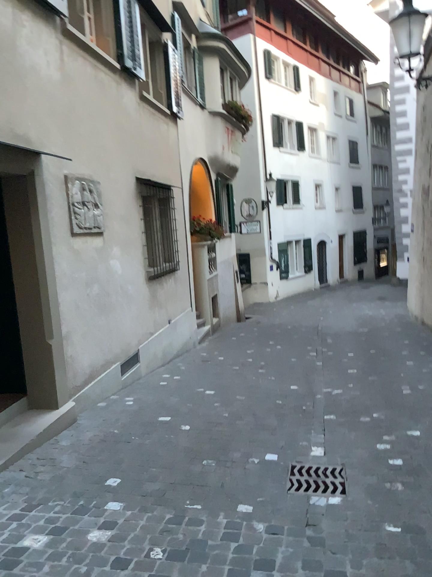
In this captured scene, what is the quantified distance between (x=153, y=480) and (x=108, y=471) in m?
0.37

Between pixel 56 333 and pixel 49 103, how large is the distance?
2162 mm

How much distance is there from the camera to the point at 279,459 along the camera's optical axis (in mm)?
3492

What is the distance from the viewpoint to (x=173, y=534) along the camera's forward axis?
2.44 metres

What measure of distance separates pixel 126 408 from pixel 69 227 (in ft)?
6.27

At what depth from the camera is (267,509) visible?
2.72m

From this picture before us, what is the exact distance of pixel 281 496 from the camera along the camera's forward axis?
2.90m

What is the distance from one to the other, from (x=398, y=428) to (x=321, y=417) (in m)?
0.70

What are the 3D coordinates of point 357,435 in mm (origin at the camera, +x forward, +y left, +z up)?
(3916, -1174, -1255)

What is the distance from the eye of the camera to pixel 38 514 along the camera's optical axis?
8.85 ft

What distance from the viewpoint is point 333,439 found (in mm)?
3867

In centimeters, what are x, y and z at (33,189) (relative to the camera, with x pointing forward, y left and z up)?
(418, 159, 81)

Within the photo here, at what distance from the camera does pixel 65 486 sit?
3.06 m

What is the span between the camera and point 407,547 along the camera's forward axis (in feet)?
7.46

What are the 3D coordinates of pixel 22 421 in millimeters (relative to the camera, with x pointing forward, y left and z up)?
(4160, 1683, -1216)

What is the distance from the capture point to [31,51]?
14.0 feet

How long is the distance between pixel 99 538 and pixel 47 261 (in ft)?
8.49
